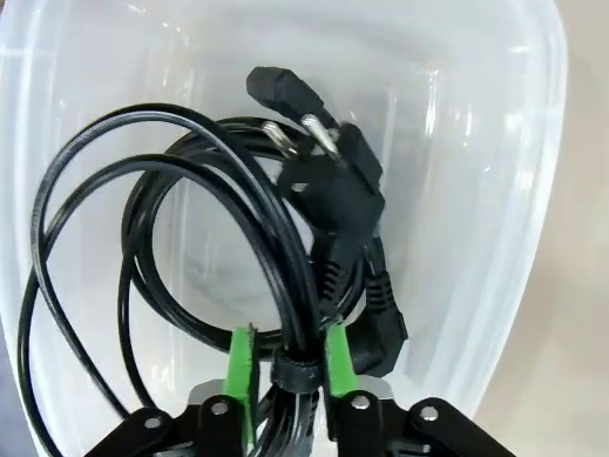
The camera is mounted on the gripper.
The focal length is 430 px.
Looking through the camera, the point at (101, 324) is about 10in away.
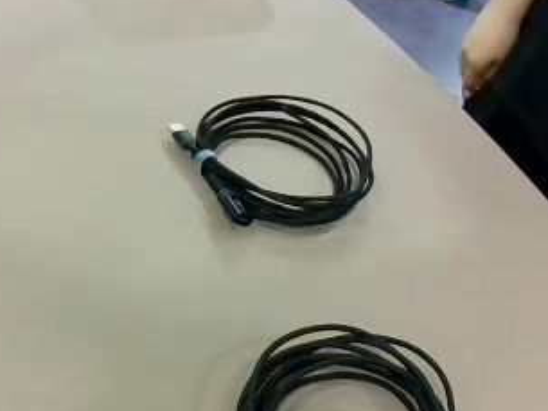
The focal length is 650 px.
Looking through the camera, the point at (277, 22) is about 30in away.
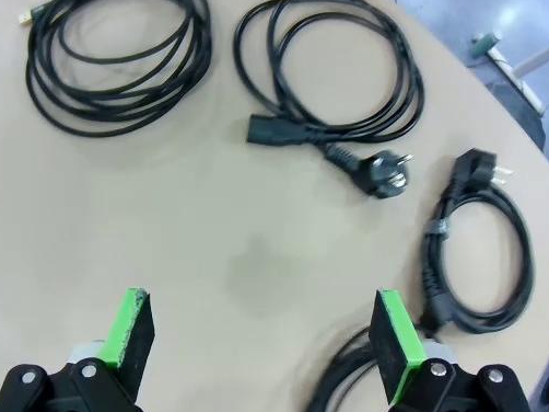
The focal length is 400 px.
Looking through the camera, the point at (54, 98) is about 11in away.
